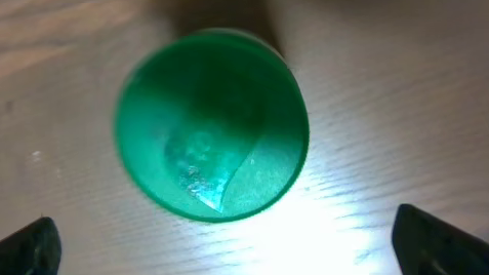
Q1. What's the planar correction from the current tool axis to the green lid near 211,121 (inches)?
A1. 0.1 inches to the left; 1.1 inches up

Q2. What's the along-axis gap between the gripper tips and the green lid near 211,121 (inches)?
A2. 0.9 inches

